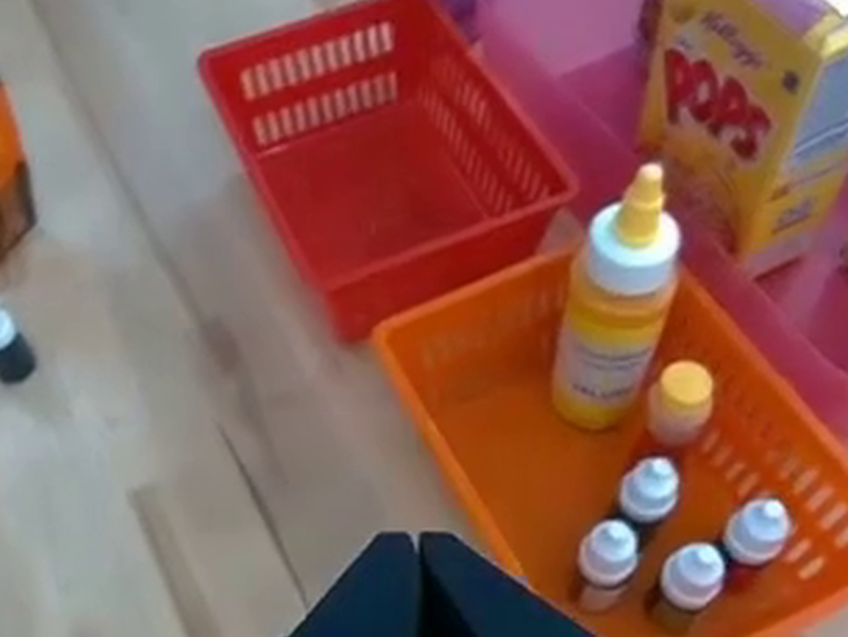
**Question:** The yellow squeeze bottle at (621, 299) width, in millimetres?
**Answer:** I'd say 32 mm.

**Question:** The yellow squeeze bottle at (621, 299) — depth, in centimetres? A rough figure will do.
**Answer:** That's 29 cm.

